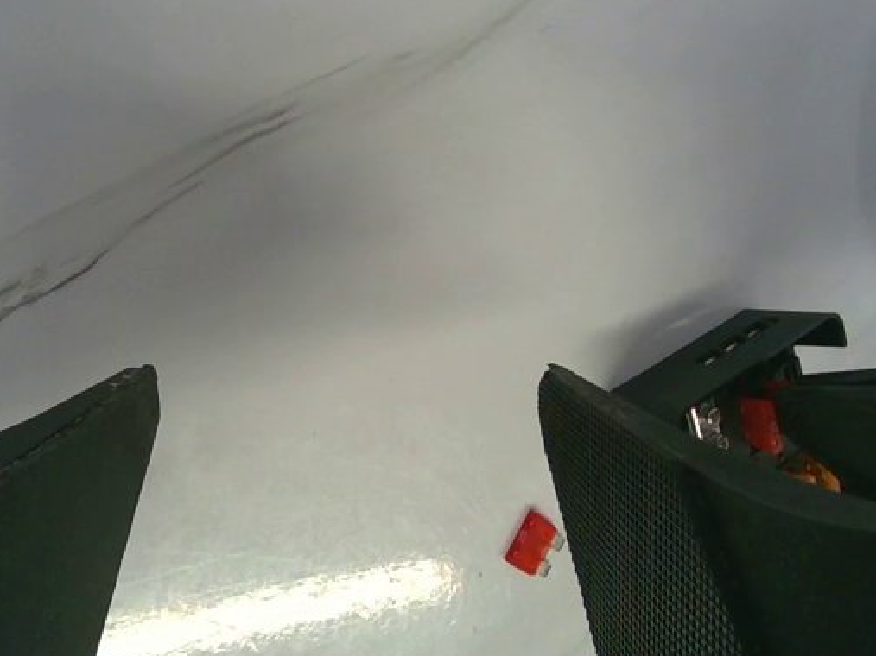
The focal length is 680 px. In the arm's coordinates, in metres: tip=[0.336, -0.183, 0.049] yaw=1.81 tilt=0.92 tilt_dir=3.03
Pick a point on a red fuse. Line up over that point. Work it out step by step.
Red fuse: at (538, 534)
Spot straight below the gripper: (261, 354)
Error right in the picture ≈ 0.095 m
Error up in the picture ≈ -0.065 m
Picture right, in the arm's axes = (cos(yaw), sin(yaw)) = (cos(1.81), sin(1.81)) = (-0.237, 0.972)
Picture up, in the arm's axes = (-sin(yaw), cos(yaw)) = (-0.972, -0.237)
Move = error right × picture right + error up × picture up = 0.095 × (-0.237, 0.972) + (-0.065) × (-0.972, -0.237) = (0.041, 0.108) m
New position = tip + move = (0.336, -0.183) + (0.041, 0.108) = (0.377, -0.075) m
Distance to move = √(0.041² + 0.108²) = 0.116 m
Lined up already (within 0.02 m)? 0.116 ≥ 0.02, so no
